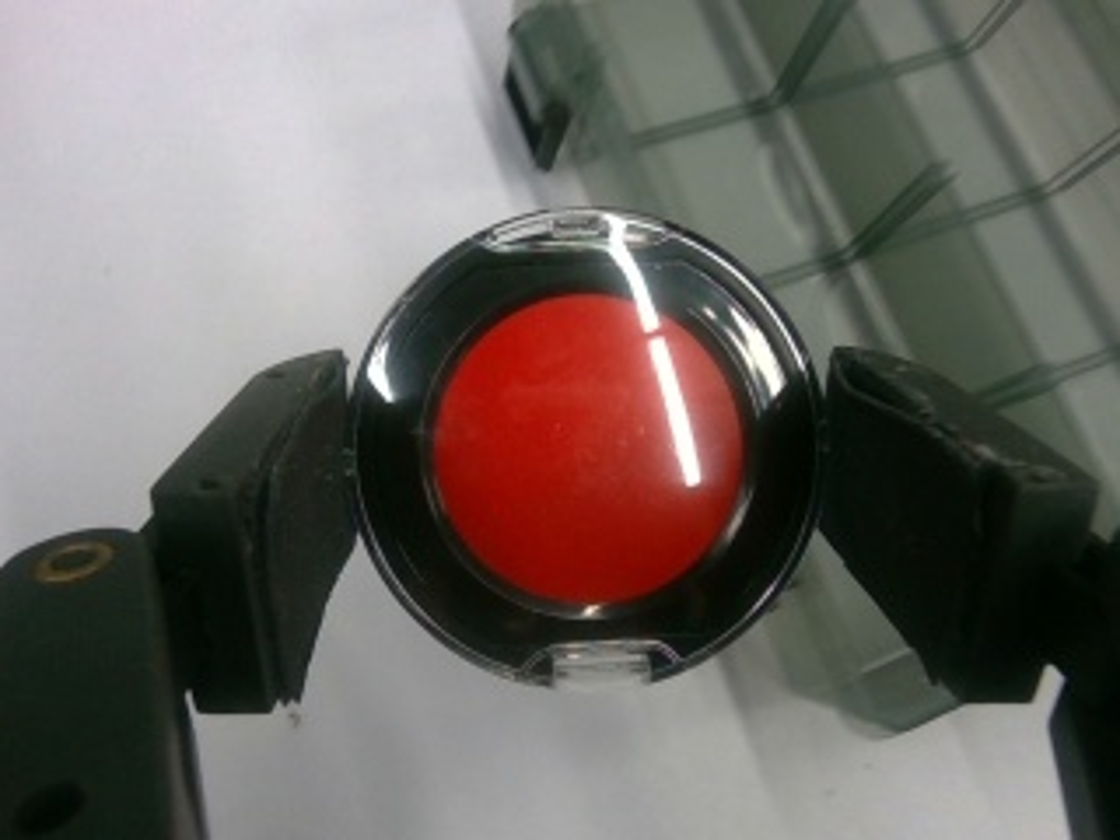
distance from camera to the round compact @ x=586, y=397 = 85 millimetres
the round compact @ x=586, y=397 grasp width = 54 millimetres
